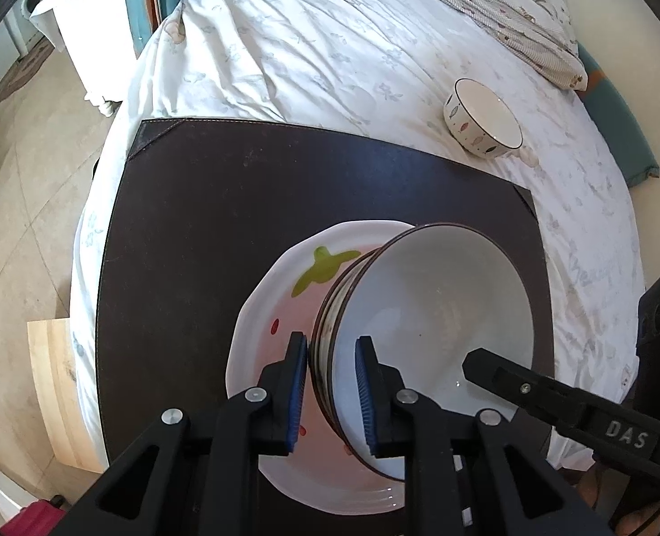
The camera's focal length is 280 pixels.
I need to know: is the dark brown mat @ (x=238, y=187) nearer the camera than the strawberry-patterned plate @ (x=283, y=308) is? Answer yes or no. No
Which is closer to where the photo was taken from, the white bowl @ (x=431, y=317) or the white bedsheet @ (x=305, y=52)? The white bowl
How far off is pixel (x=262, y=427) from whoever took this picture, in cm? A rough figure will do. 7 centimetres
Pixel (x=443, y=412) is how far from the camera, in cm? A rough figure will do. 7 centimetres
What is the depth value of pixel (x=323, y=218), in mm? 220 millimetres
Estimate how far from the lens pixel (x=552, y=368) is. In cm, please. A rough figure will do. 26 centimetres
